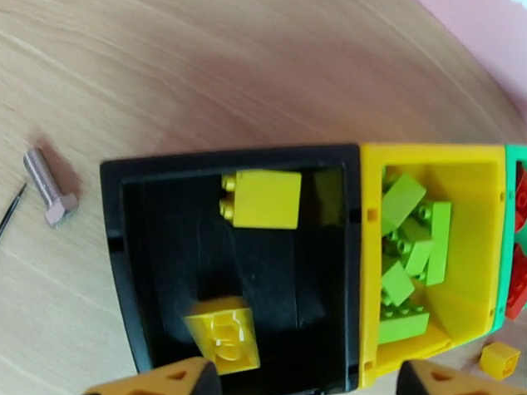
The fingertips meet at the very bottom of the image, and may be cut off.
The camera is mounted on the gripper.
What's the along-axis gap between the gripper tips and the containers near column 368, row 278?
Still 8 cm.
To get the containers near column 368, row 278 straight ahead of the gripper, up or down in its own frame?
Move the gripper down.
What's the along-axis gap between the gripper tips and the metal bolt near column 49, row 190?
Still 9 cm.
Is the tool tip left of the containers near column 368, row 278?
yes
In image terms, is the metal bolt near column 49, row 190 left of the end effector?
yes
